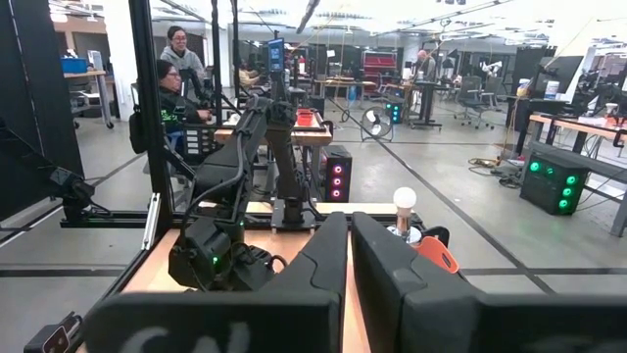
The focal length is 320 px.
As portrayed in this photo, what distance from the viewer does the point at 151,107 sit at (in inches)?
30.15

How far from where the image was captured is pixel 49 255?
7.174ft

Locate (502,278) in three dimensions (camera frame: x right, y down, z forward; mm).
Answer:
(1321, 708, 2149)

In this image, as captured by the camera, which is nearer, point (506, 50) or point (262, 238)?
point (262, 238)

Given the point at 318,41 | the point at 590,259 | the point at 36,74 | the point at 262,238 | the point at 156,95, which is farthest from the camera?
the point at 318,41

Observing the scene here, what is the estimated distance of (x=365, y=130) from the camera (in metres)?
5.46

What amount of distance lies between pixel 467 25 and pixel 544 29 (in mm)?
1046

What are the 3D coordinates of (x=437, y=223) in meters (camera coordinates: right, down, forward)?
(1.184, 0.438, 2.918)

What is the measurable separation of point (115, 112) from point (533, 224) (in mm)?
6293

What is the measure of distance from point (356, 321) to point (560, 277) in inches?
92.15

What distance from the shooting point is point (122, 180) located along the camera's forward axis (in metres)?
3.53

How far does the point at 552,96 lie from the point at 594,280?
7.184 feet

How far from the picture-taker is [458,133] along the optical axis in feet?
19.46

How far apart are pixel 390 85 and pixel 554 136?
8.181 feet

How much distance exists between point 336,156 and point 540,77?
8.162 ft

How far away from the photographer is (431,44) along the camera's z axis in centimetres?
513.6

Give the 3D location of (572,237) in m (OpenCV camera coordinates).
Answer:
(2.299, 0.542, 2.731)

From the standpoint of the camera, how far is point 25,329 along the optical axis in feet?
5.15

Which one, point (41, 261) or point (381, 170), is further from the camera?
point (381, 170)

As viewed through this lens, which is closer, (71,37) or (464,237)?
(464,237)

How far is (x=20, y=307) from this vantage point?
172.3 cm

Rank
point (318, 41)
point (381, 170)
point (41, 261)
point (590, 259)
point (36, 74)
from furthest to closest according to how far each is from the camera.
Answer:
1. point (318, 41)
2. point (381, 170)
3. point (36, 74)
4. point (590, 259)
5. point (41, 261)

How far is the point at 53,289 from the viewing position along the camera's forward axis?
1873 millimetres
